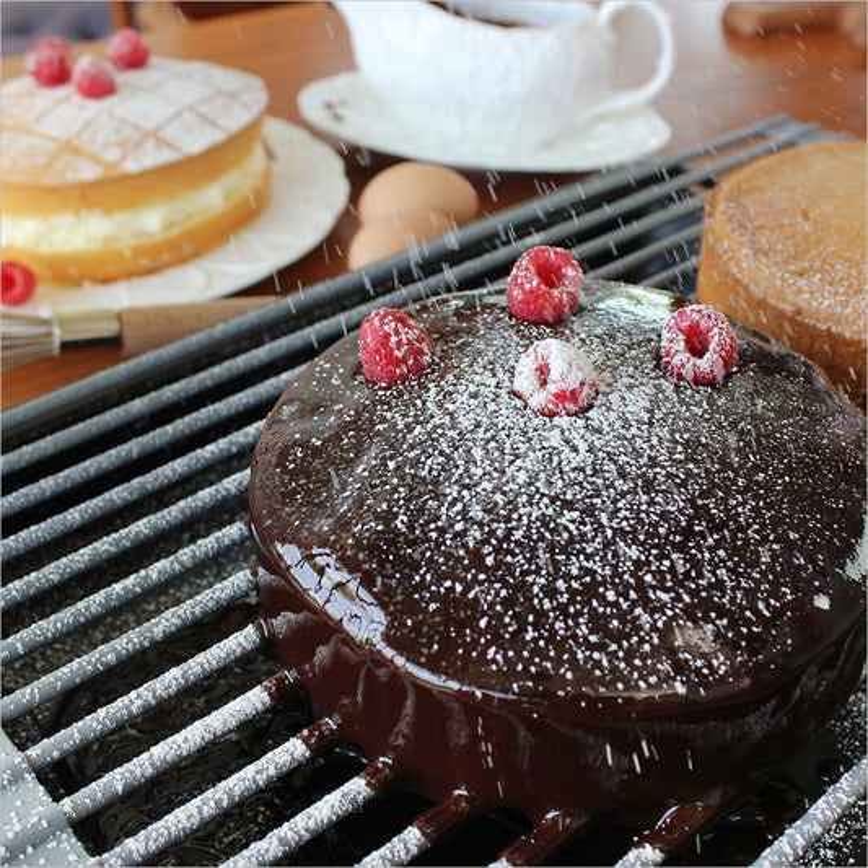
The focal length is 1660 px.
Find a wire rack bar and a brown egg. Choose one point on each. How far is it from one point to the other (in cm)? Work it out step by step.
Wire rack bar: pixel (144, 697), depth: about 47.9 cm
Brown egg: pixel (419, 192), depth: about 75.8 cm
Gap across the image: about 20.2 cm
Depth gap = 75.8 - 47.9 = 27.9 cm
Total distance = sqrt(gap across the image^2 + depth gap^2) = sqrt(20.2^2 + 27.9^2) = 34.4 cm
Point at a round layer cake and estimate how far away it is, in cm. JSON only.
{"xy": [564, 561], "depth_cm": 46.4}
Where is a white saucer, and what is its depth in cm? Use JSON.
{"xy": [393, 137], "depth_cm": 82.4}
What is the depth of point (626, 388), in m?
0.52
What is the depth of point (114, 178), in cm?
69.4
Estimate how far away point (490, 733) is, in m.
0.45
